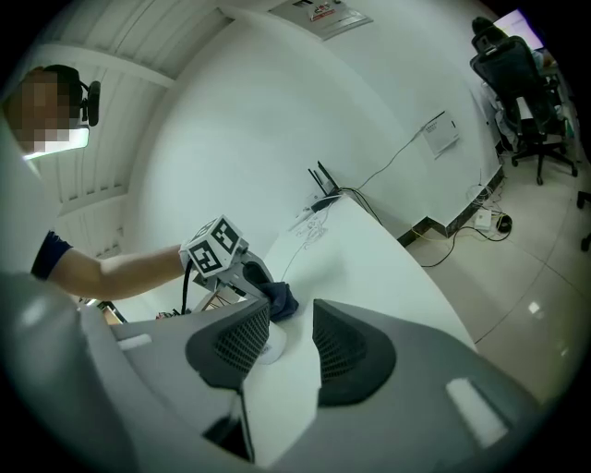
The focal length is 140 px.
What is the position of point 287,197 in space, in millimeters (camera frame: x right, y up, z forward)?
(-51, 267, 1031)

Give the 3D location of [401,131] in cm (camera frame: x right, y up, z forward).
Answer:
(64.1, 60.6, 60.3)

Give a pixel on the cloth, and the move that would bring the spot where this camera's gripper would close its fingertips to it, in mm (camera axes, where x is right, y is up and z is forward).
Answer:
[279,300], offset (-22, -77, 143)

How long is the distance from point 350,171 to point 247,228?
927 mm

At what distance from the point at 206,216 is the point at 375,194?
1411 mm

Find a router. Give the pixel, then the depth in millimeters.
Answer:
[328,191], 721 millimeters

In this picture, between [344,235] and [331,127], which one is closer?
[344,235]

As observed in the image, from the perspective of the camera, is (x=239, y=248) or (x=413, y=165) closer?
(x=239, y=248)

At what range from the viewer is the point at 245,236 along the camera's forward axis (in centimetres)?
120.5

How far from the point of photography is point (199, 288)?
1.597 m

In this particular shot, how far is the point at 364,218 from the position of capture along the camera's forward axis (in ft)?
1.196

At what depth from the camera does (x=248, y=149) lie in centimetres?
92.7

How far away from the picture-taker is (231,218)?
1.158 metres

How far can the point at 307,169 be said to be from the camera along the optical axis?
93.0cm

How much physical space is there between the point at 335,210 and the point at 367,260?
400 millimetres

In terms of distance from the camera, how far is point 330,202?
741 millimetres

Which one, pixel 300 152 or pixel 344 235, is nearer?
pixel 344 235

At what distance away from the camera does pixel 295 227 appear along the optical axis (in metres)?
0.900

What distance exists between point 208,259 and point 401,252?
0.309 m
